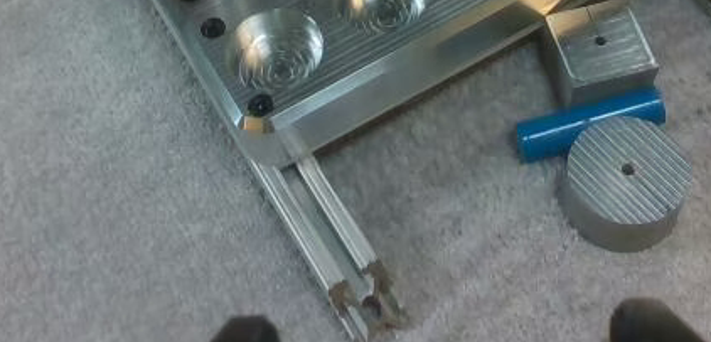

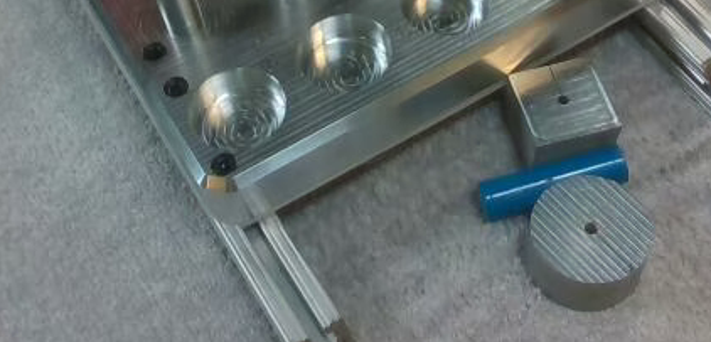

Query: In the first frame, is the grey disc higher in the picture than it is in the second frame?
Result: yes
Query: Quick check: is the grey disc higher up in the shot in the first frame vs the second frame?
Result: yes
